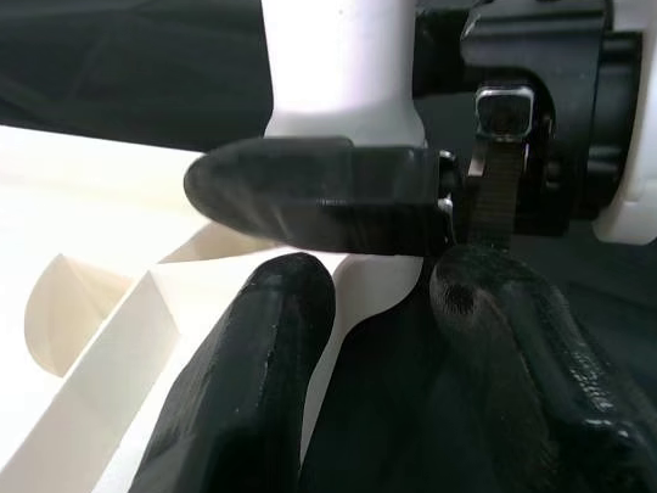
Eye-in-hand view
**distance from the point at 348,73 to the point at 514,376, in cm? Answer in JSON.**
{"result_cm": 8.3}

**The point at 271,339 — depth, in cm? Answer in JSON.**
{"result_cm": 6.8}

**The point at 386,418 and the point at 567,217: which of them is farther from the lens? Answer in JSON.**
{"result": "point at 386,418"}

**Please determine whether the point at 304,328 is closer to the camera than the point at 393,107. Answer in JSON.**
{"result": true}

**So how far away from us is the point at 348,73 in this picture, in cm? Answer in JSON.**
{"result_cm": 11.9}

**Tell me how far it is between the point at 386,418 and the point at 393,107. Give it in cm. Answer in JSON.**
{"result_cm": 8.6}

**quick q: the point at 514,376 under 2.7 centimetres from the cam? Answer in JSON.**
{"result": false}

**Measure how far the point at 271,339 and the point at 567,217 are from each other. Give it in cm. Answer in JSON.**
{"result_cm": 7.6}

